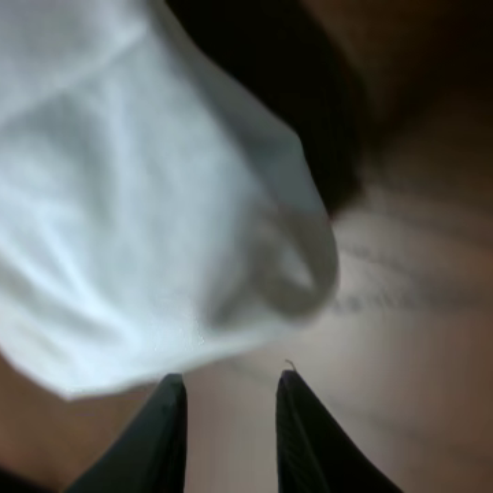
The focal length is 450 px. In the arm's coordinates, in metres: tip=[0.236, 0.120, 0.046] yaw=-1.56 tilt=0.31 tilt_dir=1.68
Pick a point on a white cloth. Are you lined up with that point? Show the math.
White cloth: at (86, 121)
Where the gripper would land: (287, 272)
Error right in the image ≈ -0.063 m
Error up in the image ≈ 0.048 m
Image right, in the arm's axes = (cos(yaw), sin(yaw)) = (cos(-1.56), sin(-1.56)) = (0.011, -1.000)
Image up, in the arm's axes = (-sin(yaw), cos(yaw)) = (1.000, 0.011)
Move = error right × image right + error up × image up = -0.063 × (0.011, -1.000) + 0.048 × (1.000, 0.011) = (0.047, 0.064) m
Goal = tip + move = (0.236, 0.120) + (0.047, 0.064) = (0.283, 0.184) m
Distance to move = √(0.047² + 0.064²) = 0.079 m
Lined up (within 0.02 m)? 0.079 ≥ 0.02, so no
